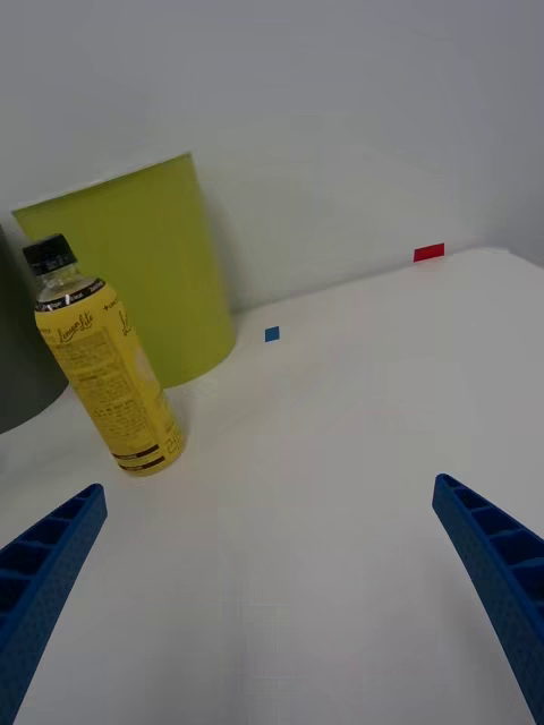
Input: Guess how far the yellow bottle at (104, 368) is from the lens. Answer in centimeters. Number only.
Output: 33.4
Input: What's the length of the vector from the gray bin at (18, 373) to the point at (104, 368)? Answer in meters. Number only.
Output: 0.254
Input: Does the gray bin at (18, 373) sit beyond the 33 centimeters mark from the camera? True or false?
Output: true
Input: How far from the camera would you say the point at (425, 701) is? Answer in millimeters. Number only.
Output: 199
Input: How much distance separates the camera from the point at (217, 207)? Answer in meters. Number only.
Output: 0.584
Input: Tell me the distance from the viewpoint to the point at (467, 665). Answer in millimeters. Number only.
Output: 207
